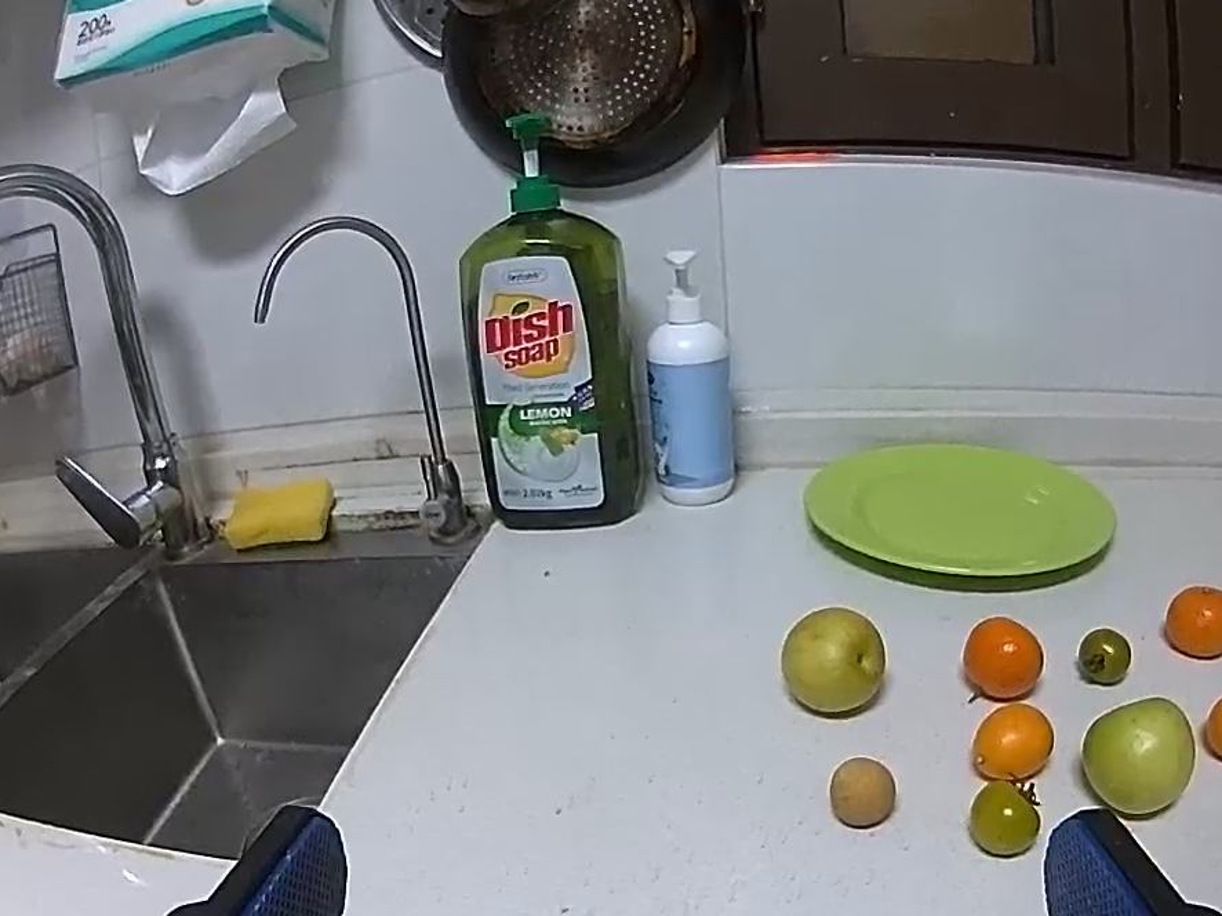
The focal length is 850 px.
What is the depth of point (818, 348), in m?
0.659
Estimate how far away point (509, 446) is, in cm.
57.6
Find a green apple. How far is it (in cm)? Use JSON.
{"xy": [1137, 755], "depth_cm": 29.9}
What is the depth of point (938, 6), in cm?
58.6
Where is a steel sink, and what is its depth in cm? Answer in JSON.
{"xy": [72, 686], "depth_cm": 54.3}
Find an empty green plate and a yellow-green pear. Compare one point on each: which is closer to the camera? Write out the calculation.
Empty green plate: pixel (957, 513), depth ≈ 58.1 cm
Yellow-green pear: pixel (833, 658), depth ≈ 37.6 cm
Depths: 37.6 < 58.1
Closer: yellow-green pear
